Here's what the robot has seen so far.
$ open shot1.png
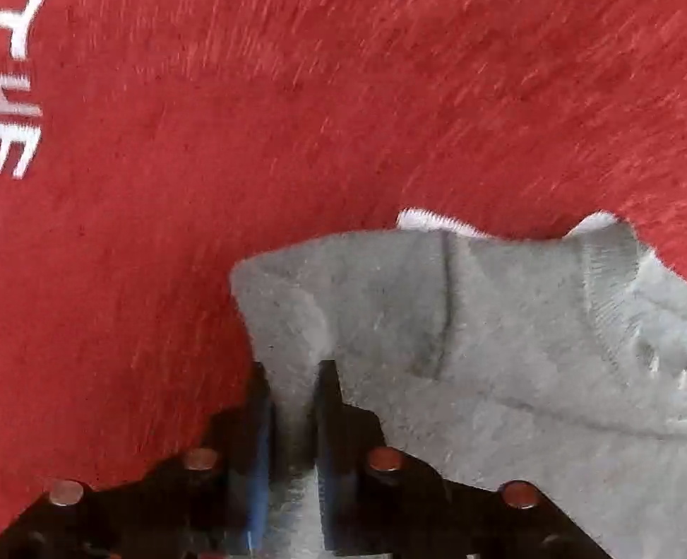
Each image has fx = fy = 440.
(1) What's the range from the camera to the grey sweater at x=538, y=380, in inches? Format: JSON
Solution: {"value_in": 6}
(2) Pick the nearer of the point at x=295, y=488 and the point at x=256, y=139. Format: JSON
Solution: {"value": "point at x=295, y=488"}
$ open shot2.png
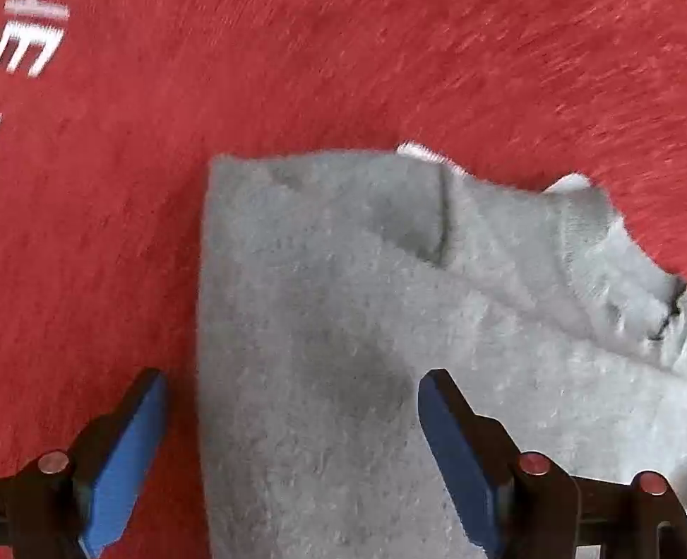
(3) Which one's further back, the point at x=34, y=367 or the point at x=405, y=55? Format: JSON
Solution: {"value": "point at x=405, y=55"}
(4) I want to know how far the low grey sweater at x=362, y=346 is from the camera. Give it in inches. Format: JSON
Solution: {"value_in": 5}
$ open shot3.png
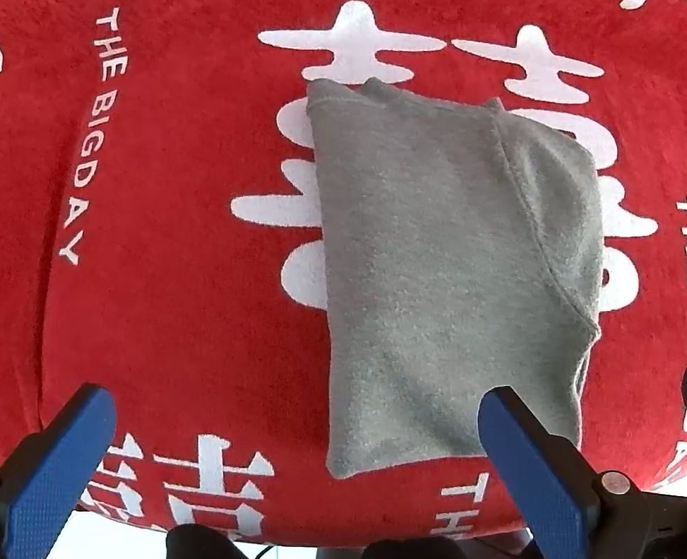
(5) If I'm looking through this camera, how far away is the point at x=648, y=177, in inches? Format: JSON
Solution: {"value_in": 14}
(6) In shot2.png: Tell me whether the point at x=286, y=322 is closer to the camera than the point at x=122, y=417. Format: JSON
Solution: {"value": false}
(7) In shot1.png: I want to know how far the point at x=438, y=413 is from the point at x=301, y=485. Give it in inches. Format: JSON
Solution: {"value_in": 2}
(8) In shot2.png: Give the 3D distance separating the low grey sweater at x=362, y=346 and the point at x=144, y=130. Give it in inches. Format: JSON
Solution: {"value_in": 4}
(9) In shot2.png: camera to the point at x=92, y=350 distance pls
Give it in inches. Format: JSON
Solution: {"value_in": 5}
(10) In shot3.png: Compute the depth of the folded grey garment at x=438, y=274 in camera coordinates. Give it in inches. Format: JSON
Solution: {"value_in": 11}
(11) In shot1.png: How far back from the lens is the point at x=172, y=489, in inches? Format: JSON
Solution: {"value_in": 3}
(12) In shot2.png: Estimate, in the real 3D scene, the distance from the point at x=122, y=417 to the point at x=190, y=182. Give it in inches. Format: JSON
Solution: {"value_in": 4}
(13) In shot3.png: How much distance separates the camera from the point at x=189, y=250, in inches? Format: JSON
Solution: {"value_in": 13}
